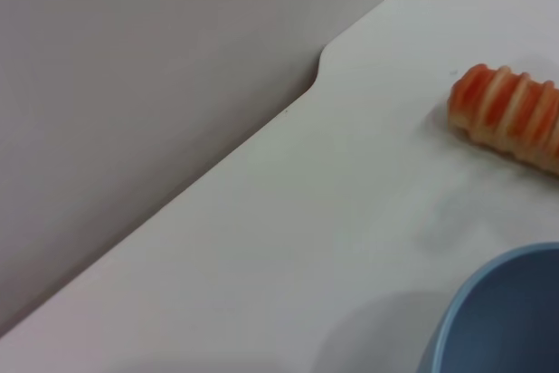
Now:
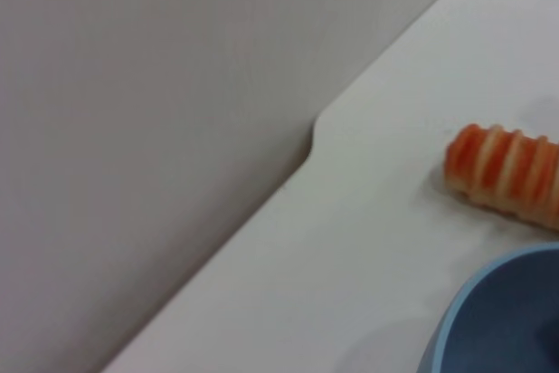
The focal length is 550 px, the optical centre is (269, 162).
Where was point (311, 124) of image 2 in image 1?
[318, 55]
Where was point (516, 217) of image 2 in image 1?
[512, 158]
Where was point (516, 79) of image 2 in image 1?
[524, 29]
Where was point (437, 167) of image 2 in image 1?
[441, 105]
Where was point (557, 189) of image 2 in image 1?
[558, 131]
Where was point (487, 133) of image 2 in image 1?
[495, 73]
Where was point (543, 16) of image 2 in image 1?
out of view
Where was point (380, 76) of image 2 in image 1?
[390, 14]
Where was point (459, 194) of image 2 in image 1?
[460, 131]
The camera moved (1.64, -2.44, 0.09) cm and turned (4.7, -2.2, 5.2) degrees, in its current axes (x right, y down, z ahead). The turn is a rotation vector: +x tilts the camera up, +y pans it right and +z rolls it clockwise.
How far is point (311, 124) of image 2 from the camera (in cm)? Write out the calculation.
Same point in image 1: (318, 55)
Lens distortion: small
Corrected for the turn = (318, 55) rotated by (-4.7, 2.2, -5.2) degrees = (331, 96)
Shift in y = 96 - 124 = -28 px
Pixels from centre = 96 - 162 = -66 px
Depth = (focal length · move down - pixels from centre · move ahead) / shift = (550 · (-2.44) - (-66) · 0.09) / (-28) = (-1342 - (-5.94)) / (-28) = -1336.06 / (-28) = 47.7 cm
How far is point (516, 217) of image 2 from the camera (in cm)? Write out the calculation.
Same point in image 1: (512, 158)
Lens distortion: small
Corrected for the turn = (512, 158) rotated by (-4.7, 2.2, -5.2) degrees = (539, 180)
Shift in y = 180 - 217 = -37 px
Pixels from centre = 180 - 162 = 18 px
Depth = (focal length · move down - pixels from centre · move ahead) / shift = (550 · (-2.44) - 18 · 0.09) / (-37) = (-1342 - 1.62) / (-37) = -1343.62 / (-37) = 36.3 cm
